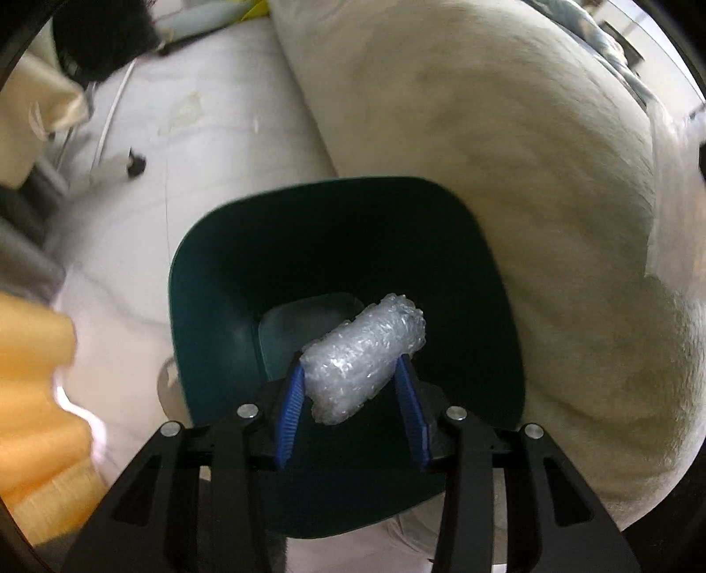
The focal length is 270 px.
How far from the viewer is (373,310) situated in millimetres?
134

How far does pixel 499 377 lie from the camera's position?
0.573 ft

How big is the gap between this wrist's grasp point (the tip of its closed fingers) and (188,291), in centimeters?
11.4

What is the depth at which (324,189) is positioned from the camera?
0.176 meters

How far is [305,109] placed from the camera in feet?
1.733

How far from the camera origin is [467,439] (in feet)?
0.205

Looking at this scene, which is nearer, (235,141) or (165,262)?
(165,262)

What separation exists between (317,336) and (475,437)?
0.350 meters

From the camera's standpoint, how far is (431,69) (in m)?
0.156

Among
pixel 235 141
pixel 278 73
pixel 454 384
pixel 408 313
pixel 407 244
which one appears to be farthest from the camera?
pixel 278 73

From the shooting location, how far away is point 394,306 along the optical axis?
13.7 cm

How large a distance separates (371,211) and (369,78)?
0.542 feet

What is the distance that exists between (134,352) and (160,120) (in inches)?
21.83

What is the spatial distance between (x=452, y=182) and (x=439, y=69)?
0.318 ft

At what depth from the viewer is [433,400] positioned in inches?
3.30

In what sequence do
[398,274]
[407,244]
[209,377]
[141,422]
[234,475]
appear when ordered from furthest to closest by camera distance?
[141,422]
[398,274]
[407,244]
[209,377]
[234,475]

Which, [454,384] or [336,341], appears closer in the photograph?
[336,341]

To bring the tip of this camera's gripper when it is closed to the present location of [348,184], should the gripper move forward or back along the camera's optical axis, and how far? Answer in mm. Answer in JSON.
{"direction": "forward", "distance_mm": 49}

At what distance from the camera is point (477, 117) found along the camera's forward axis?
0.141 m

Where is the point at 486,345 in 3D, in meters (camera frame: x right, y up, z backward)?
(0.104, -0.041, -0.187)

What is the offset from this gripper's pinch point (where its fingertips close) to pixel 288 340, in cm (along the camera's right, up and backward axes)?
(-9.2, -3.7, -26.0)

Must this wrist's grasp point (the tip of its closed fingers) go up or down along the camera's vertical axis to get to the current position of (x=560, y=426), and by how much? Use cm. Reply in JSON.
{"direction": "down", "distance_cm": 5.5}

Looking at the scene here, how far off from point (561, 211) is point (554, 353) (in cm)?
8.7

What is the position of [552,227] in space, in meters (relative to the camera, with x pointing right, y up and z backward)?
(0.116, 0.037, -0.121)

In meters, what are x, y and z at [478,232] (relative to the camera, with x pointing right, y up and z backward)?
(0.092, 0.043, -0.177)

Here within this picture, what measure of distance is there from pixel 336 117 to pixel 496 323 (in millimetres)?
337

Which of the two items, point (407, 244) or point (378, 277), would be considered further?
point (378, 277)
